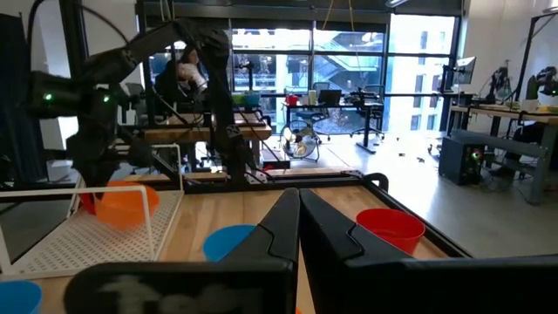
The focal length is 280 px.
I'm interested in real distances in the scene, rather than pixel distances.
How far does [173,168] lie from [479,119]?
4.172 meters

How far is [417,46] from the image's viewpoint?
195.02 inches

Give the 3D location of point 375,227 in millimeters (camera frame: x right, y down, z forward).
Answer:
(195, 143, 565)

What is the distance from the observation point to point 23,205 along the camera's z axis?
0.682 meters

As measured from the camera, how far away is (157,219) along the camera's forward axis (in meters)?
0.619

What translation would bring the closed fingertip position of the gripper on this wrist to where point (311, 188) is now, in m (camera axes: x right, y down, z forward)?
(0.087, 0.077, 0.701)

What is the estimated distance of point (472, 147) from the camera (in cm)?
328.4

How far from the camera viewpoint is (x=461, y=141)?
131.40 inches

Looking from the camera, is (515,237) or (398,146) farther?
(398,146)

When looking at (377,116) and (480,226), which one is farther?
(377,116)

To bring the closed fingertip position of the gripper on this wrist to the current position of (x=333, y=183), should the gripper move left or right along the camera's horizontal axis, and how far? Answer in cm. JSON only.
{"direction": "right", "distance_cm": 15.2}

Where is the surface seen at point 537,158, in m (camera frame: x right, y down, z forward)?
(2.580, 0.031, 2.788)

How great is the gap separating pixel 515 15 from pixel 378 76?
6.753 ft

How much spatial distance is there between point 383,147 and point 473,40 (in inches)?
88.51

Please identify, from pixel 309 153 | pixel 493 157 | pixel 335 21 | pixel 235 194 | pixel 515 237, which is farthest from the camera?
pixel 335 21

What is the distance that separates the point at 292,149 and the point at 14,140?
132.11 inches

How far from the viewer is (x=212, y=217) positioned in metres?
0.637

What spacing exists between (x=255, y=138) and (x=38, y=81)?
4.634ft

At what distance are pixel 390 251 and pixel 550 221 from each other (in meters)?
3.408

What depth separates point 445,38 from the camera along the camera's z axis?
4.955 m

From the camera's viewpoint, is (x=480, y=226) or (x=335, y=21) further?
(x=335, y=21)

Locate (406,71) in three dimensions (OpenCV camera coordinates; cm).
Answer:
(229.9, -148.1, 502.6)

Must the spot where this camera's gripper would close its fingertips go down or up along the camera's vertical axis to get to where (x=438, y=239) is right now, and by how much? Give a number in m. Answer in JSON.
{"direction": "down", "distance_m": 0.138}

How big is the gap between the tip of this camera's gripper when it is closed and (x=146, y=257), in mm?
470

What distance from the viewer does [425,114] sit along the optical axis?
5.180m

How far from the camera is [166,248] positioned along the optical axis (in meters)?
0.516

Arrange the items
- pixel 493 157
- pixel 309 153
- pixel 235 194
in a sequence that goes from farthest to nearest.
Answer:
1. pixel 309 153
2. pixel 493 157
3. pixel 235 194
